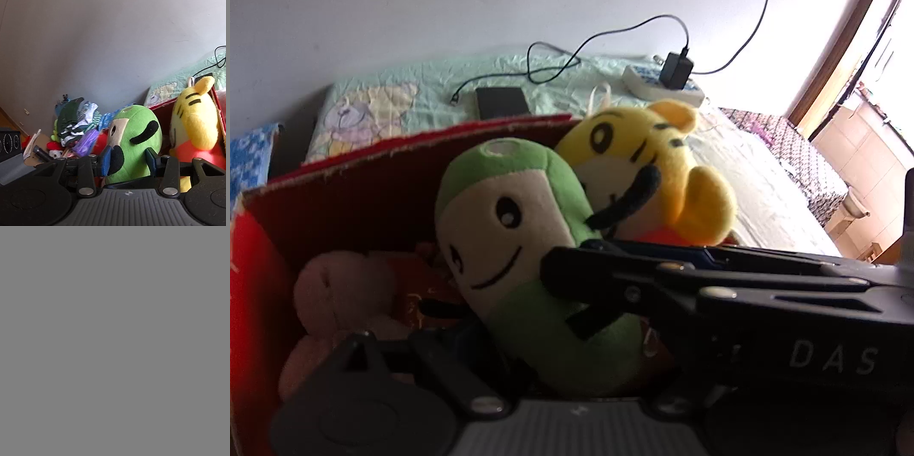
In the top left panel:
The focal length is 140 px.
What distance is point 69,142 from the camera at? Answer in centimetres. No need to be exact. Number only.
79
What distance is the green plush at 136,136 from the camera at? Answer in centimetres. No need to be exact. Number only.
14
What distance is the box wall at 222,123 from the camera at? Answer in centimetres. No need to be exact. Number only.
14
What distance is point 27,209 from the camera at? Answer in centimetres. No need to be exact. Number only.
4
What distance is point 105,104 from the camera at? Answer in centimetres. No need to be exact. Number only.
95
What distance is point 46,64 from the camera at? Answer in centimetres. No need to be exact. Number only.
90
